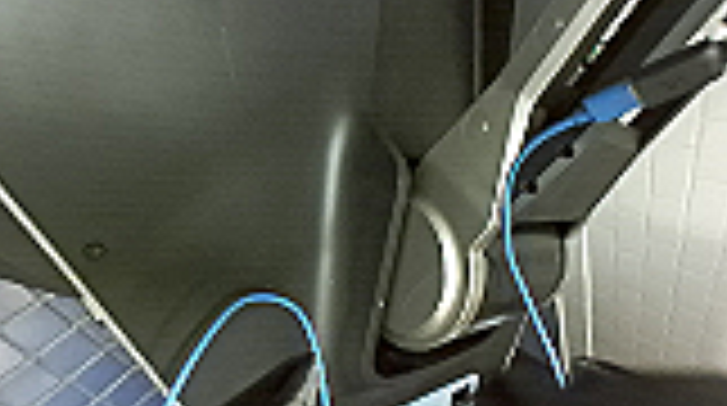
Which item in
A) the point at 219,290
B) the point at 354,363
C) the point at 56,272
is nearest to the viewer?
the point at 56,272

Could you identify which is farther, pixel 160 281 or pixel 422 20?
pixel 422 20

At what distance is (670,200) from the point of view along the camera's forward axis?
0.968m

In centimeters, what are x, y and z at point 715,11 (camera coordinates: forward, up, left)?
(20.7, 9.8, -17.9)

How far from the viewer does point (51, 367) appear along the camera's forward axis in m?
0.524

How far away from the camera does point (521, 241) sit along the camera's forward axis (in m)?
0.321

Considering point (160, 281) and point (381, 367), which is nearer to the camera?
point (160, 281)

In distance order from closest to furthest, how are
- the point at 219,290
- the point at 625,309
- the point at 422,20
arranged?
the point at 219,290, the point at 422,20, the point at 625,309

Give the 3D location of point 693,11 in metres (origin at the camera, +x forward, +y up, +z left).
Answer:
(0.209, 0.099, -0.169)

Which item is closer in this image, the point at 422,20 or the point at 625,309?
the point at 422,20

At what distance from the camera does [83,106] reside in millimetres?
207

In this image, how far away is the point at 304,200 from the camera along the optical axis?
0.985ft

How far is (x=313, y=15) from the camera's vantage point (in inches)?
11.17

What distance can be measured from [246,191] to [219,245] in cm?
3.9

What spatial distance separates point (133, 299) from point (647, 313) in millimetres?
1449

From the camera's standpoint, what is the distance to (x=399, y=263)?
0.312 m

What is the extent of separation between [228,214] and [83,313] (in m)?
0.414

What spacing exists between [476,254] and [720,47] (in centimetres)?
16.3

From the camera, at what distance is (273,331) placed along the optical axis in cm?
29.9

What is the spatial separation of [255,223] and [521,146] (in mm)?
183

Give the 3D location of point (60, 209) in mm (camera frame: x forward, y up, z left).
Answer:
(205, -3, 153)

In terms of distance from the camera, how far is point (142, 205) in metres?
0.230

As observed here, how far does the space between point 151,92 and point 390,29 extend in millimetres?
228
